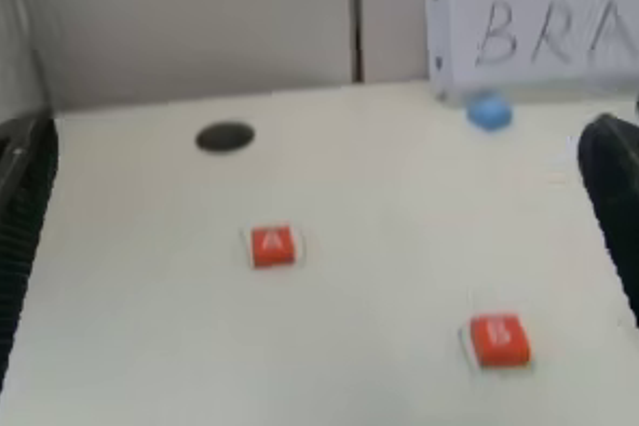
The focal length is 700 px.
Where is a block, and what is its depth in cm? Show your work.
Position in the image: (499, 342)
Edge pixels: (469, 343), (525, 339)
Span in the image = sqrt((525 - 469)**2 + (343 - 339)**2) = 56 px
Real span ~ 3.4 cm
Distance = focal length * real span / span in the image = 700 * 3.4 / 56 = 42.5 cm
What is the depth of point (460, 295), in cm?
48.1
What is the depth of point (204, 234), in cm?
56.3
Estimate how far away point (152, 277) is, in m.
0.527
